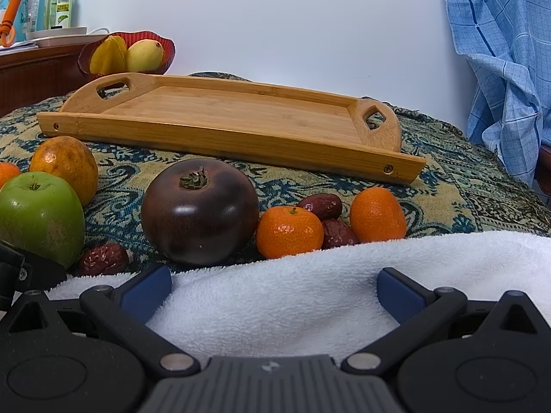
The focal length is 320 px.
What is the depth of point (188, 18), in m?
0.752
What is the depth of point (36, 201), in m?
0.129
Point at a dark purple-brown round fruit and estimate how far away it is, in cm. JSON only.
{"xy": [200, 211], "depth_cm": 15.2}
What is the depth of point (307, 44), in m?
0.746
